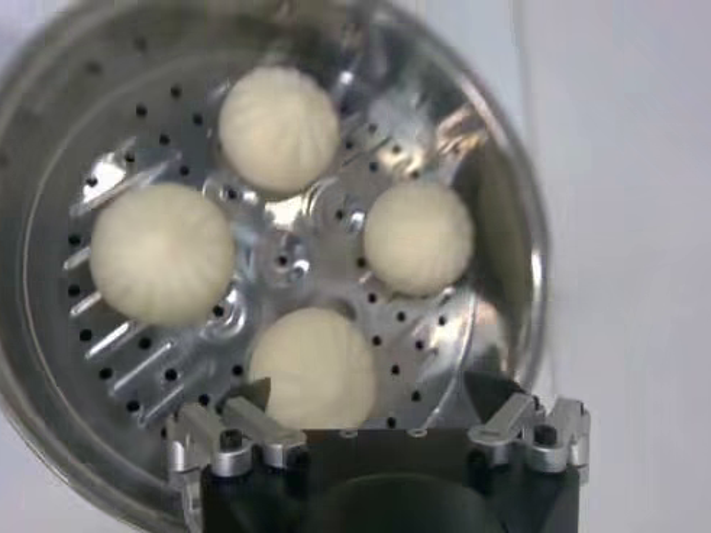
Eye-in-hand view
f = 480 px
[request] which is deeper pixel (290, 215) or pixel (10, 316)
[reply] pixel (290, 215)
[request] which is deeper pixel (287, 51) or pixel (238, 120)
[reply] pixel (287, 51)
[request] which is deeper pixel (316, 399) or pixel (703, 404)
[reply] pixel (703, 404)
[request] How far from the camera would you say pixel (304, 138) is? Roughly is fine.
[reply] about 276 mm
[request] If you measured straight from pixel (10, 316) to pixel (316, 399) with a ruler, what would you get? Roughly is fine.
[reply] about 149 mm
